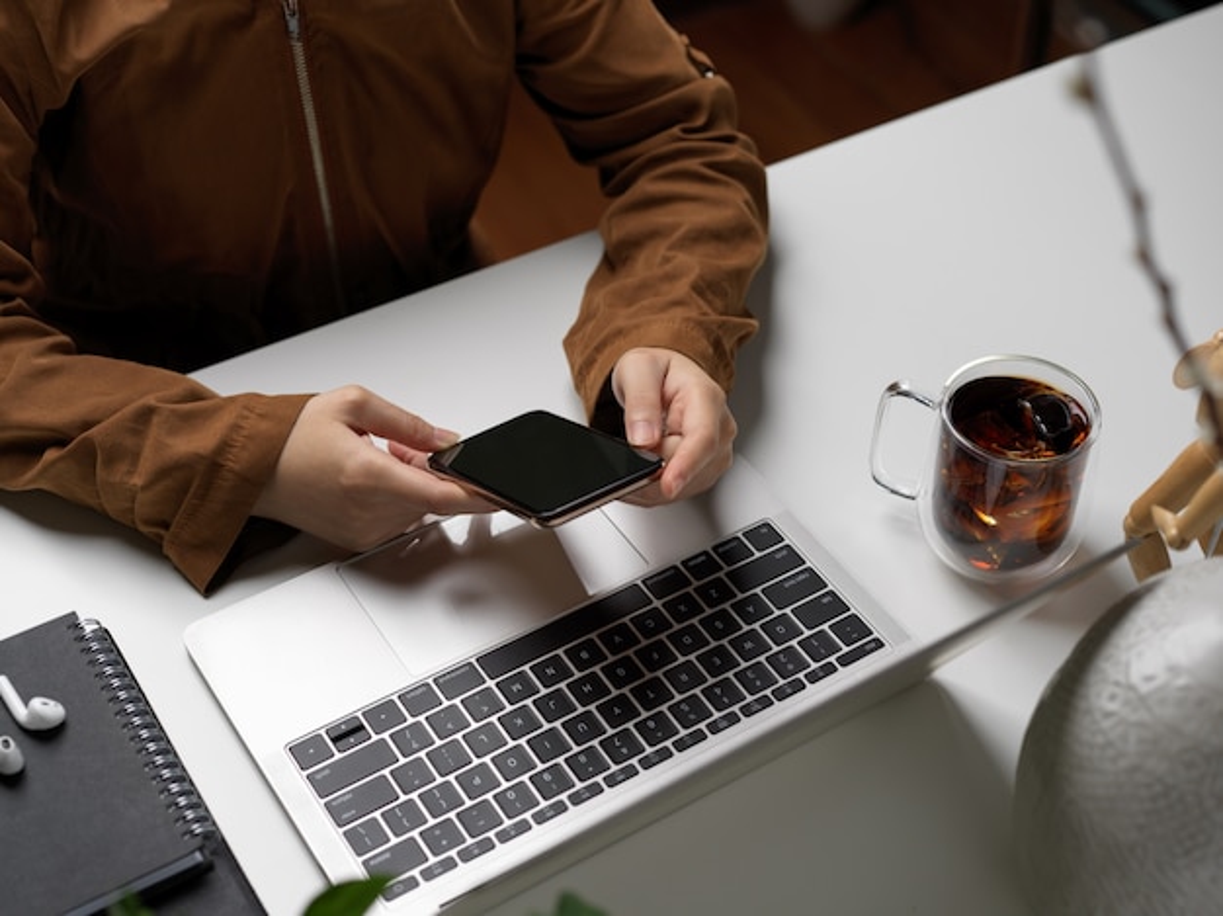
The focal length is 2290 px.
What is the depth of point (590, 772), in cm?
104.9
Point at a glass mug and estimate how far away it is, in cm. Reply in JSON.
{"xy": [1001, 465], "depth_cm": 108.7}
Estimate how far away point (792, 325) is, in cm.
128.7
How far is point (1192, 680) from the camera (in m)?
0.905
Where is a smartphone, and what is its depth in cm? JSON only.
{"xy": [546, 467], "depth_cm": 111.2}
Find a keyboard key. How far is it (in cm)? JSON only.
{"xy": [352, 768], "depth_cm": 105.2}
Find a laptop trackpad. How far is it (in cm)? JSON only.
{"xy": [485, 582], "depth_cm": 112.9}
